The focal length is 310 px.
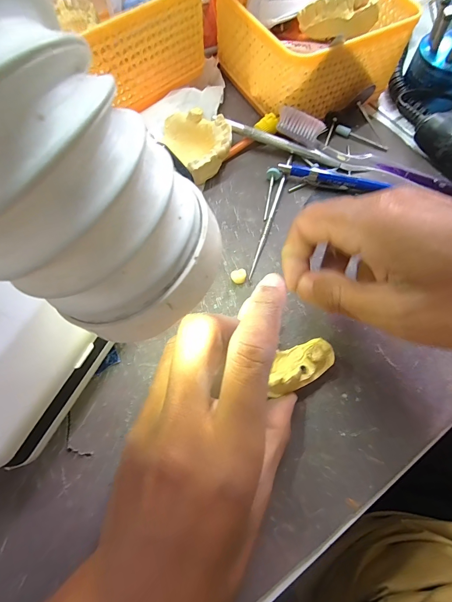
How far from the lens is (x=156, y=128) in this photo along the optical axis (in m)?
0.264

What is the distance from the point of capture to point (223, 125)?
9.91 inches

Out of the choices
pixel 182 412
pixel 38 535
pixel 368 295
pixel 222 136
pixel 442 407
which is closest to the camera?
pixel 182 412

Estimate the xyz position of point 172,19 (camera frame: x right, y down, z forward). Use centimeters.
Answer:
(-3.9, -21.1, 23.7)

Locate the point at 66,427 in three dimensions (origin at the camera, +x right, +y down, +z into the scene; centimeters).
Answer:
(-9.8, 7.9, 18.8)

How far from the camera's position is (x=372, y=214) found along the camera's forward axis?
132 millimetres

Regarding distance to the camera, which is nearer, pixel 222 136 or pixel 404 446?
pixel 404 446

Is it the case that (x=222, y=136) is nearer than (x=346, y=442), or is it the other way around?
(x=346, y=442)

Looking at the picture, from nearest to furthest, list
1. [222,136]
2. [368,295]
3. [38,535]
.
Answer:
[368,295] → [38,535] → [222,136]

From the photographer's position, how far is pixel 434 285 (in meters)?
0.123

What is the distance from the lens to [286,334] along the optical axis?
8.25 inches

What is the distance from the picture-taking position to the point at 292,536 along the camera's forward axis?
16.6 cm

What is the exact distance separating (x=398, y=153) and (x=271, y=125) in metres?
0.116

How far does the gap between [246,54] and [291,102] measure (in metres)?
0.061

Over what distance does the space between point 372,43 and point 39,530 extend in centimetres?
40.5

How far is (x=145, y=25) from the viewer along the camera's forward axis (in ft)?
0.744

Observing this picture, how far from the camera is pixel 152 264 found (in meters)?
0.085

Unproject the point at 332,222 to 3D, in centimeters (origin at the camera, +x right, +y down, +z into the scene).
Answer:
(5.2, -3.8, 14.9)

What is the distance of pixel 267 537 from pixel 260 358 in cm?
12.4

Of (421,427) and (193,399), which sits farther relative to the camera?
(421,427)

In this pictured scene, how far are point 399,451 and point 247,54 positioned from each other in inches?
12.83

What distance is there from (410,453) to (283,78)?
0.925ft

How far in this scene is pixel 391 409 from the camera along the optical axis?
0.191 meters
